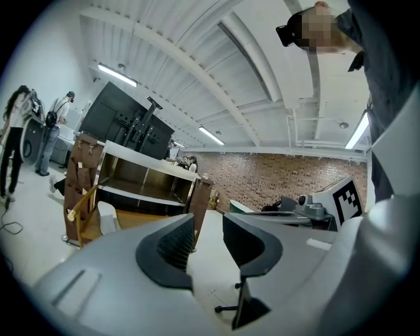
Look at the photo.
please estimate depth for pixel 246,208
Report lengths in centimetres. 280.3 centimetres
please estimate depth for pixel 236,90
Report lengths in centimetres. 172.9 centimetres
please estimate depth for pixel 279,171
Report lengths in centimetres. 271.6 centimetres
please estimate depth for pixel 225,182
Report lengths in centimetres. 396.6 centimetres
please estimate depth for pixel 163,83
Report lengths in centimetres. 189.6 centimetres
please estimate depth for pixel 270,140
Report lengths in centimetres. 303.0 centimetres
